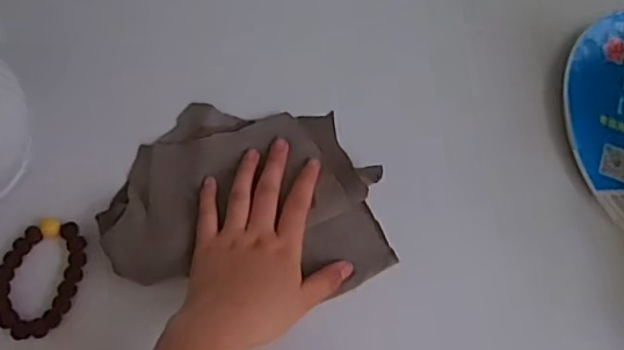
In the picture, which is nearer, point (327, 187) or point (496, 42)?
point (327, 187)

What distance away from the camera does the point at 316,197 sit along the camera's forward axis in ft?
1.589

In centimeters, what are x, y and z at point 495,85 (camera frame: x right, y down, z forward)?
(14.8, -7.3, 54.6)

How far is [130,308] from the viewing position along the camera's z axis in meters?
0.478

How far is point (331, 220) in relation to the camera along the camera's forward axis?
48.7cm

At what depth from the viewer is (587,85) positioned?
521mm

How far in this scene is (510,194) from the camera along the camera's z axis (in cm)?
52.4

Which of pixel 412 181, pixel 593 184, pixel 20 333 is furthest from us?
pixel 412 181

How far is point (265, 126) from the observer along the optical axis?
504mm

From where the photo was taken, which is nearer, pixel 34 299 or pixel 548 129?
pixel 34 299

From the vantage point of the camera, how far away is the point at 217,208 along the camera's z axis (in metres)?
0.478

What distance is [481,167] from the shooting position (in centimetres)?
53.7

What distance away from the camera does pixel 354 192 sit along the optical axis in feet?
1.584

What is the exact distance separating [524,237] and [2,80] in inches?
15.46

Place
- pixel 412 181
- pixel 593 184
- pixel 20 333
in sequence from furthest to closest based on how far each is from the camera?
pixel 412 181 → pixel 593 184 → pixel 20 333

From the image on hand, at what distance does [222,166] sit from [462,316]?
221 millimetres

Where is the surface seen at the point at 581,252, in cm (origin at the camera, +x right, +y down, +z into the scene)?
(19.3, 5.5, 49.6)

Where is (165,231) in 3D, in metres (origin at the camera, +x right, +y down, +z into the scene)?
(-0.106, 0.041, 0.470)

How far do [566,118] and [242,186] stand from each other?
25.0 cm

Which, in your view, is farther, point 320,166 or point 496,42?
point 496,42

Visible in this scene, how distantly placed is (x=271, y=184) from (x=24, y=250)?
0.190 m

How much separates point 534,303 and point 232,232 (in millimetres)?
231

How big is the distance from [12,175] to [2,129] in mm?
53
